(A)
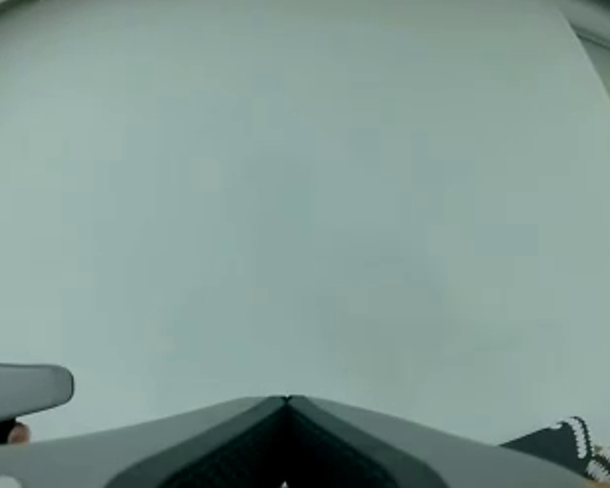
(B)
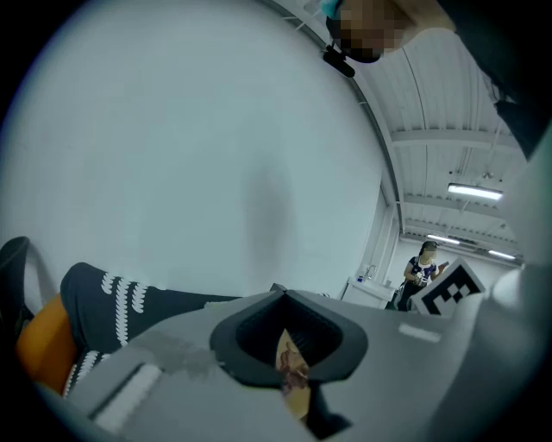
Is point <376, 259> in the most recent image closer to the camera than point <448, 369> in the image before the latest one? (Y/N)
N
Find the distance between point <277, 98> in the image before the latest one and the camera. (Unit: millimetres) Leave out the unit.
862
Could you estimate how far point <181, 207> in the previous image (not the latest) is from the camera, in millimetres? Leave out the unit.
767
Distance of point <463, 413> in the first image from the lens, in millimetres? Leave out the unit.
692
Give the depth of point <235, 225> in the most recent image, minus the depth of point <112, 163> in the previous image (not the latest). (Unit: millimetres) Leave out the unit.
-280
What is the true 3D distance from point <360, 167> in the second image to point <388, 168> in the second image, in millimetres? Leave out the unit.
1545
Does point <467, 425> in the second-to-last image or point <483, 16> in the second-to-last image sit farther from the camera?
point <483, 16> in the second-to-last image
